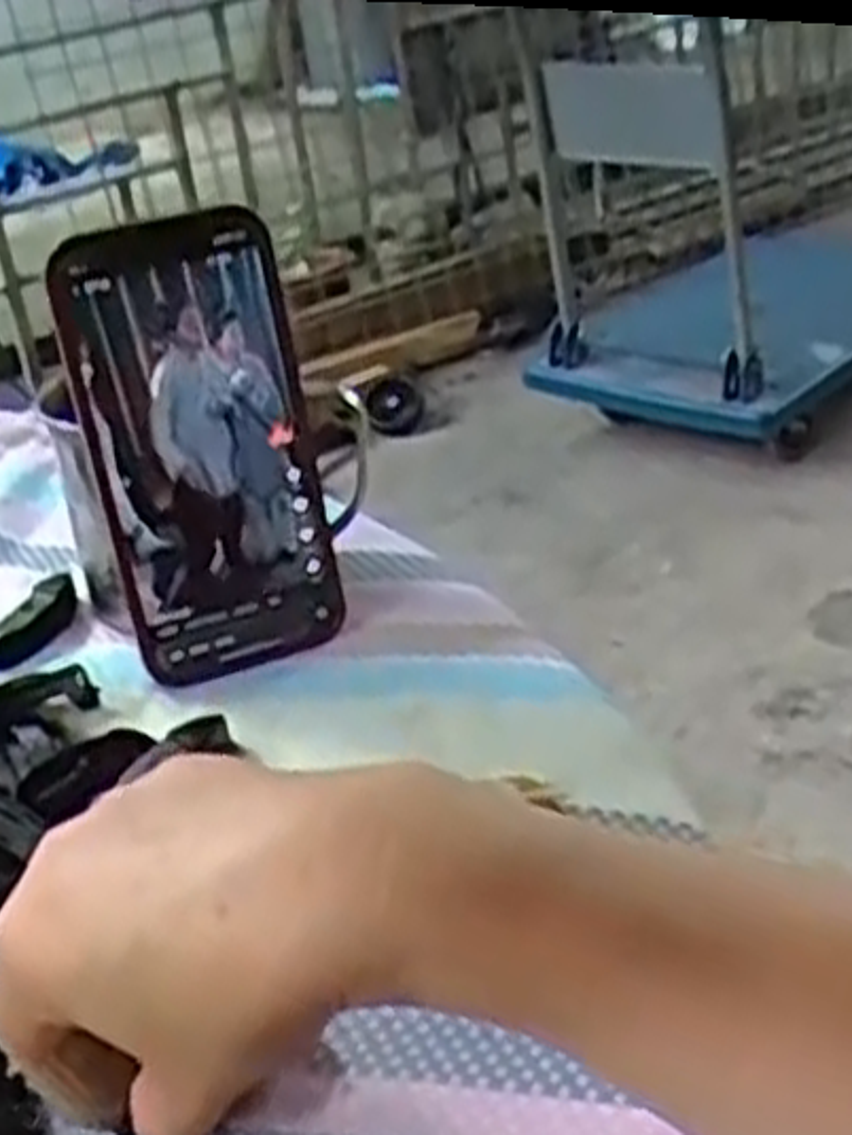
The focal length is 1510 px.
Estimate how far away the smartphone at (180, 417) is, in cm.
51.9
